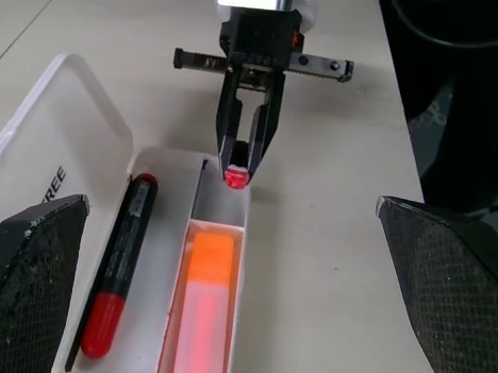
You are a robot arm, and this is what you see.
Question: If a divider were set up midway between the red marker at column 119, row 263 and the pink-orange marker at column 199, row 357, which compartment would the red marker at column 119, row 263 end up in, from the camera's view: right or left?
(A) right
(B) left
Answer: (B)

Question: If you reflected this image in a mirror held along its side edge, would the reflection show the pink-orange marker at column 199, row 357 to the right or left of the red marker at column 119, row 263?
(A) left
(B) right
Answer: (A)

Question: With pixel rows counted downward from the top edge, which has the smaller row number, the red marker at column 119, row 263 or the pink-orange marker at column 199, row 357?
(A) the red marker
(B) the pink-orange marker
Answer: (A)

